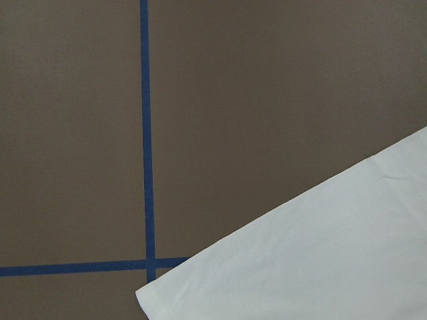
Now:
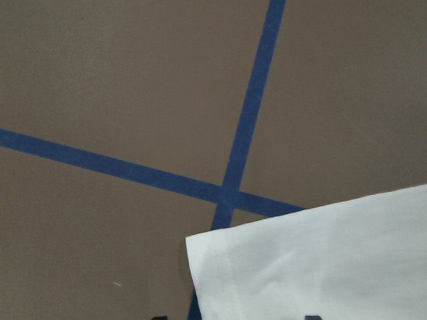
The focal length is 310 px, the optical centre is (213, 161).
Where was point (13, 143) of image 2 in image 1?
[33, 271]
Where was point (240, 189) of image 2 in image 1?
[156, 257]
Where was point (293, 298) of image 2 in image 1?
[194, 304]
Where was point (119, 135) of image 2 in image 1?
[86, 249]
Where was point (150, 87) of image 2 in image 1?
[94, 219]
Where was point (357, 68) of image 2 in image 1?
[198, 172]
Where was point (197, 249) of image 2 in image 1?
[141, 295]
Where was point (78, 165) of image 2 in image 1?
[70, 272]
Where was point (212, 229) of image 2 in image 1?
[147, 282]
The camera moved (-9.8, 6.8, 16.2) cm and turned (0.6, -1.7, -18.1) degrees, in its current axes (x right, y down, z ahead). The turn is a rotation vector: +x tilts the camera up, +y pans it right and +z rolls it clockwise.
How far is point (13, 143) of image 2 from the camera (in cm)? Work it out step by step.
Match in image 1: (33, 271)
Lens distortion: small
With the camera's turn undone = (33, 271) rotated by (-0.6, 1.7, 18.1) degrees = (19, 213)
Shift in y = 213 − 143 = 70 px
Pixels from centre = 213 − 161 = 52 px
Depth = (focal length × move down − pixels from centre × move ahead) / shift = (310 × 6.8 − 52 × 16.2) / 70 = (2108 − 842.4) / 70 = 1265.6 / 70 = 18.1 cm
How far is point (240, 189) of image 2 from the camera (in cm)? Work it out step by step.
Match in image 1: (156, 257)
Lens distortion: small
With the camera's turn undone = (156, 257) rotated by (-0.6, 1.7, 18.1) degrees = (138, 239)
Shift in x = 138 − 240 = -102 px
Pixels from centre = 138 − 213 = -75 px
Depth = (focal length × move right − pixels from centre × move ahead) / shift = (310 × (-9.8) − (-75) × 16.2) / (-102) = (-3038 − (-1215)) / (-102) = -1823 / (-102) = 17.9 cm
